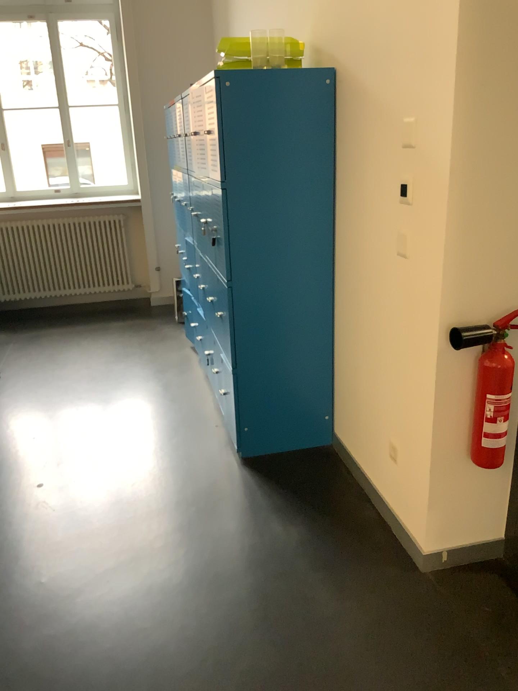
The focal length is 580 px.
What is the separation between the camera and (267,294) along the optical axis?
2607mm

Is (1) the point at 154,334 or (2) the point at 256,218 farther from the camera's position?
(1) the point at 154,334

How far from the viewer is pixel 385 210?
6.77ft

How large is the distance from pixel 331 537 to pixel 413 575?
0.34 metres

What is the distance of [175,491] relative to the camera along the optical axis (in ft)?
8.55

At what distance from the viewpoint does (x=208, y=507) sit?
249cm

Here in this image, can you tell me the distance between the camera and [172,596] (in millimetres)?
2000

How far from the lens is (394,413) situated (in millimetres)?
2170

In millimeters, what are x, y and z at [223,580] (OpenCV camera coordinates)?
(-121, 862, 2064)

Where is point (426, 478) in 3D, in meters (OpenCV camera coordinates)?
(0.56, 0.47, 1.94)

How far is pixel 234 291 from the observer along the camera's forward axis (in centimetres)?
256

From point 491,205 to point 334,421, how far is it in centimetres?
147

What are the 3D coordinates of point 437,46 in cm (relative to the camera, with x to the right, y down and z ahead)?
(49, -80, 159)

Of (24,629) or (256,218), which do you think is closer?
(24,629)

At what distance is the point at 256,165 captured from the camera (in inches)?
95.2

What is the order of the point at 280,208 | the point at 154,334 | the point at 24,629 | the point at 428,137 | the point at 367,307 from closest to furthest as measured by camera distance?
1. the point at 428,137
2. the point at 24,629
3. the point at 367,307
4. the point at 280,208
5. the point at 154,334

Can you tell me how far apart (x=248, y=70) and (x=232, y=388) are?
4.54ft

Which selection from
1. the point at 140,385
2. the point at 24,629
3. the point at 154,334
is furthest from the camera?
the point at 154,334

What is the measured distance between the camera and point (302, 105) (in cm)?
238

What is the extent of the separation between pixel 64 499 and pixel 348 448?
4.30 feet

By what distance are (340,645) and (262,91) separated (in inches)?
79.6

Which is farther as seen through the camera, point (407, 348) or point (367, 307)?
point (367, 307)

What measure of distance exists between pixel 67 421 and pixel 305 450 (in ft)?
4.58
